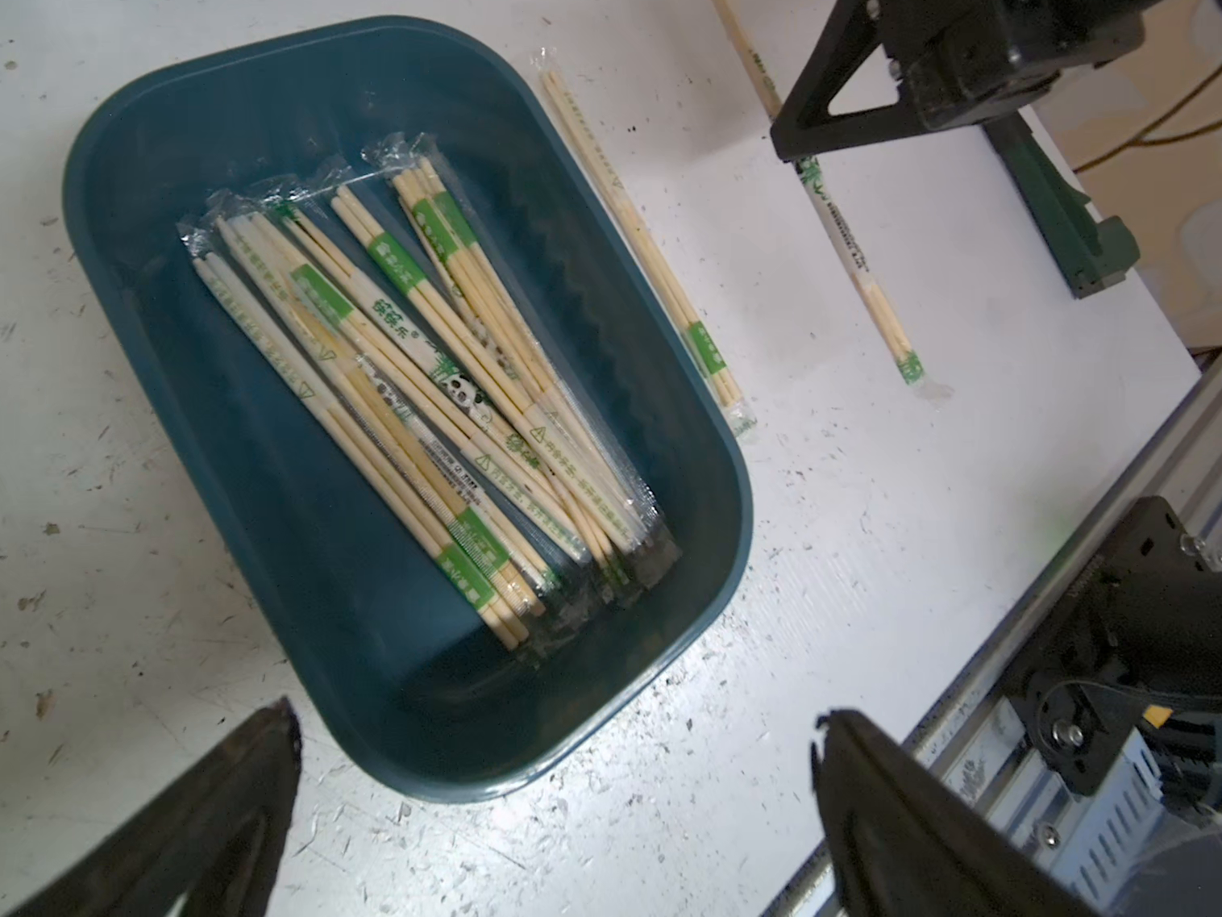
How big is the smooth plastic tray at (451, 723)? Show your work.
Physical size: about 24.5 cm
Edges: (235, 49), (606, 720)
Size in pixels = sqrt((606 - 235)^2 + (720 - 49)^2) = 767 px
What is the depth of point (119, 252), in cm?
17.0
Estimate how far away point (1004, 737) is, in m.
0.294
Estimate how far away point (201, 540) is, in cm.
20.7
